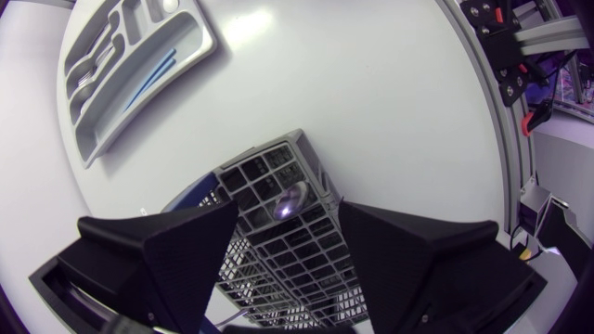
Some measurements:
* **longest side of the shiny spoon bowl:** 30 millimetres
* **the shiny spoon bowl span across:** 17 millimetres
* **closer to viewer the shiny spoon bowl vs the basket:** The shiny spoon bowl
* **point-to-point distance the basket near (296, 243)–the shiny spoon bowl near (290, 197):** 52 millimetres
